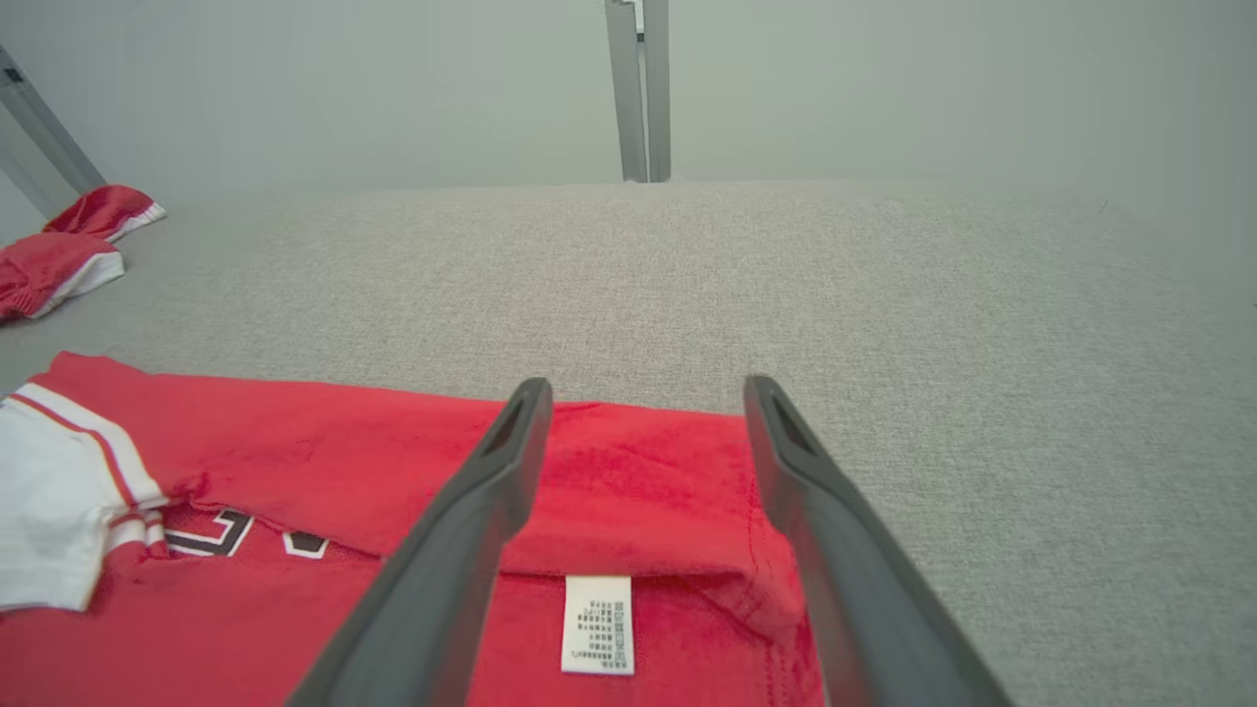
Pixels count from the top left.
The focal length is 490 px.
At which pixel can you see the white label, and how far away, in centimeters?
x=598, y=624, 17 centimeters
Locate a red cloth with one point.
x=629, y=470
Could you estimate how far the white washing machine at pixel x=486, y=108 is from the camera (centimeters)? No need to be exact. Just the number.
Not in the image
